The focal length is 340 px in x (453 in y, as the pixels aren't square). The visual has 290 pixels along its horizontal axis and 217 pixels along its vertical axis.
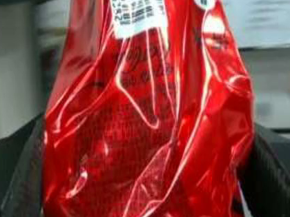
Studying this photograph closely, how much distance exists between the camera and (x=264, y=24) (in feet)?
8.110

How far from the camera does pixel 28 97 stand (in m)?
1.285

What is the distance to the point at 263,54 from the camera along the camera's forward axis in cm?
268.7

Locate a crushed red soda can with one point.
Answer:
(147, 148)

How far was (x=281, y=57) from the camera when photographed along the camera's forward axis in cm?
268.6

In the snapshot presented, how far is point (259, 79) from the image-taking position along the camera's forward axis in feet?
8.968

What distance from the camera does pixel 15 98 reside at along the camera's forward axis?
3.813 ft

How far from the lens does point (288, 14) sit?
2.456 m

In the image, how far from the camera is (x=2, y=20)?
1.048 meters
